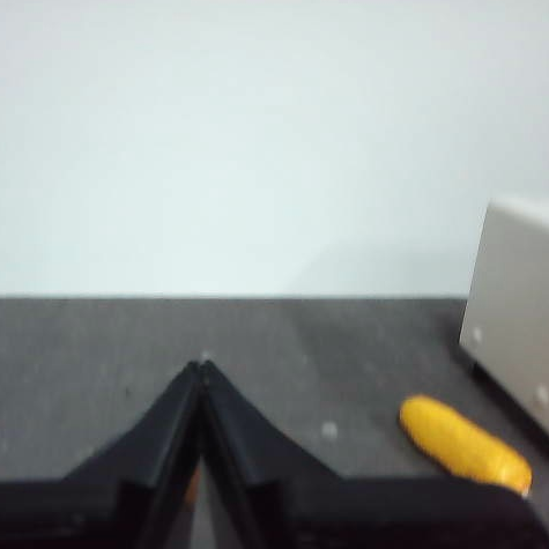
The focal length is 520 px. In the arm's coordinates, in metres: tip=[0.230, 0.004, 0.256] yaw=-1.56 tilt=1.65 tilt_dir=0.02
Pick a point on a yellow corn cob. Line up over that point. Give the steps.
Yellow corn cob: at (466, 450)
Spot straight below the gripper: below the image
Gap right in the image ≈ 0.226 m
Gap up in the image ≈ 0.268 m
Image right, in the arm's axes = (cos(yaw), sin(yaw)) = (cos(-1.56), sin(-1.56)) = (0.011, -1.000)
Image up, in the arm's axes = (-sin(yaw), cos(yaw)) = (1.000, 0.011)
Move = gap right * image right + gap up * image up = 0.226 * (0.011, -1.000) + 0.268 * (1.000, 0.011) = (0.270, -0.223) m
Goal = tip + move = (0.230, 0.004) + (0.270, -0.223) = (0.500, -0.219) m
Distance to move = sqrt(0.270^2 + (-0.223)^2) = 0.350 m
Lined up before the move (within 0.02 m)? 0.350 >= 0.02, so no
